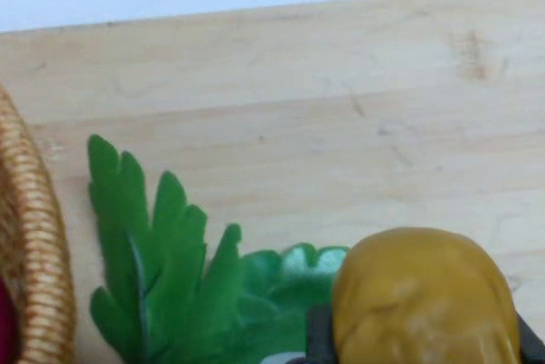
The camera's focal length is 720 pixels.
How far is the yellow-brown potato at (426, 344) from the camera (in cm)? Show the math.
Real size ≈ 4.0 cm
Endpoints: (339, 361), (516, 328)
Apparent size = √((516 - 339)² + (361 - 328)²) = 180 px
Distance = focal length · real size / apparent size = 720 · 4.0 / 180 = 16.0 cm
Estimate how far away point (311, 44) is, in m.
0.297
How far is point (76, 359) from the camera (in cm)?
25.5
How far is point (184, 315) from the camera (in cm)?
22.9
